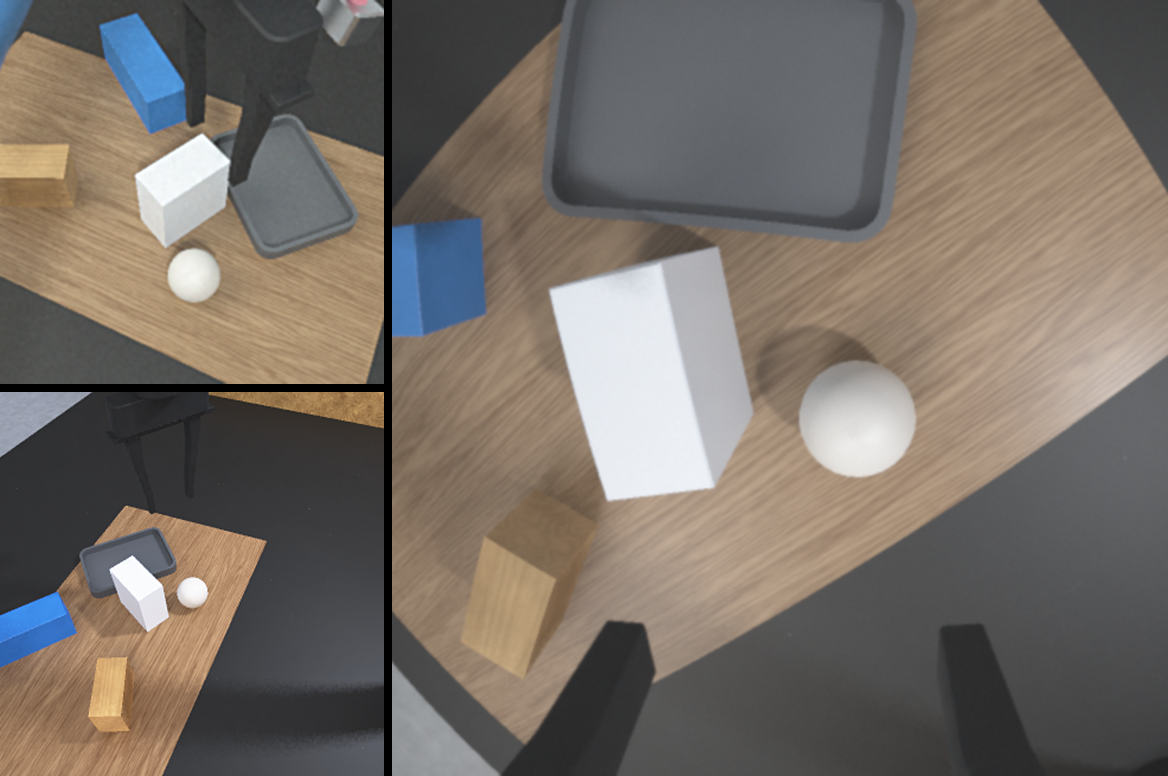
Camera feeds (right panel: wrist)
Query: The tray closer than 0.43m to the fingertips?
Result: yes
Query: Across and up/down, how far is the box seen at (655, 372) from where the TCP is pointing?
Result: Roughly 0.061m left and 0.018m up.
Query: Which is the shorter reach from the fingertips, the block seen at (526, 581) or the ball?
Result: The closer one is the ball.
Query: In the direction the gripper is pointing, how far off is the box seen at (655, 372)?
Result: Estimated 0.128m.
